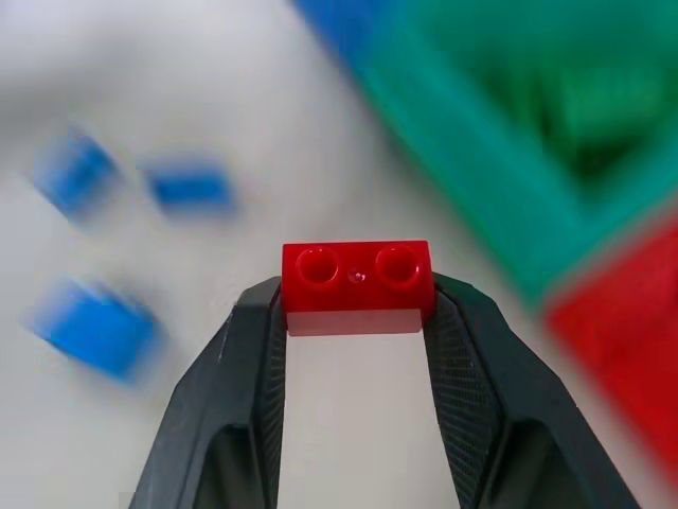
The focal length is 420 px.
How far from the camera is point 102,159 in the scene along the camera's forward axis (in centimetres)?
19.1

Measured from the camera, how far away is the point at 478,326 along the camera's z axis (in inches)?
2.78

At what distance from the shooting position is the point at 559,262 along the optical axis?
0.387ft

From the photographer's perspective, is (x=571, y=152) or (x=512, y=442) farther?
(x=571, y=152)

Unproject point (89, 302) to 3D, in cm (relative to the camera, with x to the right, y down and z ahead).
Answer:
(-8.3, 1.7, 14.2)

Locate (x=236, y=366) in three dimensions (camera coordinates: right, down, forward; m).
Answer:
(-0.015, 0.017, 0.064)

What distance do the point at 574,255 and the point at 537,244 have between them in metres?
0.011

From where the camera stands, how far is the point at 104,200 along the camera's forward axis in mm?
193

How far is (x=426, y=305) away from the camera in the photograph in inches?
3.38

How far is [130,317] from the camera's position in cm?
13.9

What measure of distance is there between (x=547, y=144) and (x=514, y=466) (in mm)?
142

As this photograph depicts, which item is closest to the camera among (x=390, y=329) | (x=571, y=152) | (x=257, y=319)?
(x=257, y=319)

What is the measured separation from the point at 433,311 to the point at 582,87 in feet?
0.500

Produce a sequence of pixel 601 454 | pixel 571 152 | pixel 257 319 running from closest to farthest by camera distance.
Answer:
pixel 601 454, pixel 257 319, pixel 571 152

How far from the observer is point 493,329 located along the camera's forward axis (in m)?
0.070

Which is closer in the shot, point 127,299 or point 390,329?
point 390,329

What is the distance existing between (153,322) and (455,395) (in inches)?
4.45

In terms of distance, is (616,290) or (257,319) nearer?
(257,319)

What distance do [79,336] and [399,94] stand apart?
145 millimetres

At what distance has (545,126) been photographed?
0.170 m

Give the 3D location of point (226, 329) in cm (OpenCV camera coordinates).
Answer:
(-1.8, 1.3, 7.2)

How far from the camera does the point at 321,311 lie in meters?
0.086

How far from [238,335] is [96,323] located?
93 mm
